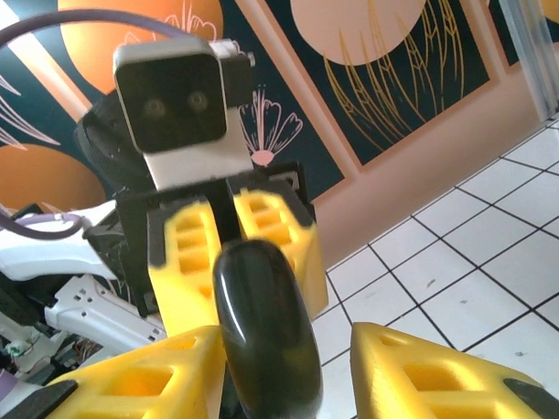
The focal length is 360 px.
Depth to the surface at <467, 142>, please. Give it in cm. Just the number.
75.5

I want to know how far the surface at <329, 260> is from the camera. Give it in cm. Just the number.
79.7

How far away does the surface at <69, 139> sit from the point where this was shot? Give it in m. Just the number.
0.645

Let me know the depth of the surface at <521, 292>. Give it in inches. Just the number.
17.5

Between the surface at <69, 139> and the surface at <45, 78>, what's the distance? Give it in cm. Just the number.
10.6

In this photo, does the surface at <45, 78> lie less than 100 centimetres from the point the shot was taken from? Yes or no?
Yes

